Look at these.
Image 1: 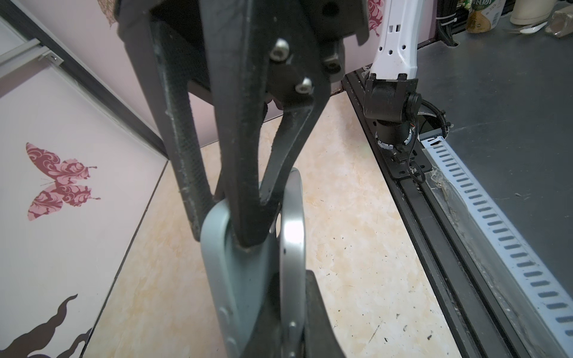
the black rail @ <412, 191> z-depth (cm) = 36.6
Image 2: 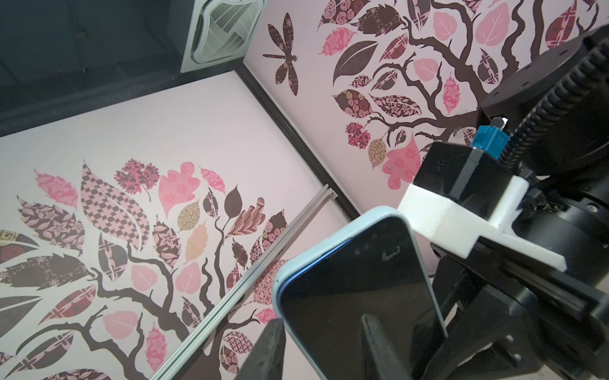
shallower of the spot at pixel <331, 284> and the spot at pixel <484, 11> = spot at pixel <331, 284>
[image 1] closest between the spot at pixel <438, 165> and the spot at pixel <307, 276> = spot at pixel <307, 276>
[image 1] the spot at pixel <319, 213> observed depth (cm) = 41.3
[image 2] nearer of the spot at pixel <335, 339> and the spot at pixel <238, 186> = spot at pixel <335, 339>
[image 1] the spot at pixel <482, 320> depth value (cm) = 24.7
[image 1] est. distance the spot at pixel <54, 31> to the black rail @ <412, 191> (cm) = 96.0
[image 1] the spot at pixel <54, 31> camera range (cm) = 53.9
